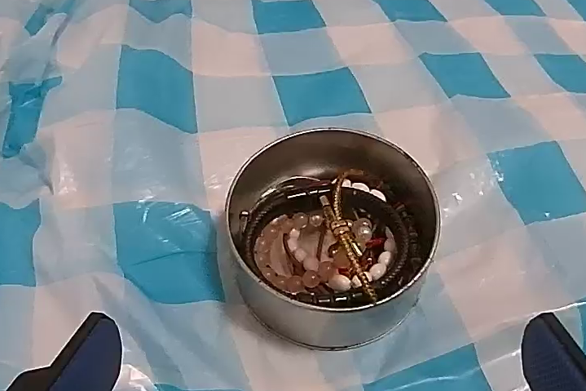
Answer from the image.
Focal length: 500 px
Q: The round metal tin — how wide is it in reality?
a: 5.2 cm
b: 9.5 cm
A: b
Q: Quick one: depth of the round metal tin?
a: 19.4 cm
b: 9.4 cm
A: a
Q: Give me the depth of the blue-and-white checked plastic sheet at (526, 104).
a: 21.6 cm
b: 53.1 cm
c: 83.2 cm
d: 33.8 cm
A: d
